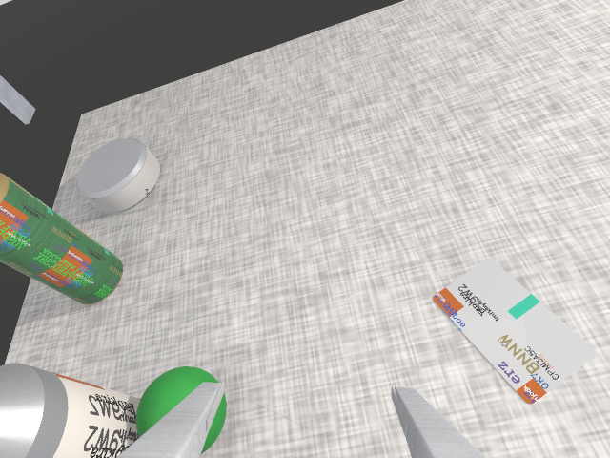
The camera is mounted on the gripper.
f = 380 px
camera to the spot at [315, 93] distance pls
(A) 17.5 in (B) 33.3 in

(A) 17.5 in

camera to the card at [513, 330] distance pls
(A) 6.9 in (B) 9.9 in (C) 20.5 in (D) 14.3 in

(B) 9.9 in

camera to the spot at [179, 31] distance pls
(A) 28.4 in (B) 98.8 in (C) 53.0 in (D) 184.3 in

(B) 98.8 in

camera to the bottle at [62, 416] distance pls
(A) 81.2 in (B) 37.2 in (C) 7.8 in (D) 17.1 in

(C) 7.8 in

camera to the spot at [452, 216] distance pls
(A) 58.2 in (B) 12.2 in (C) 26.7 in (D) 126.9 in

(B) 12.2 in

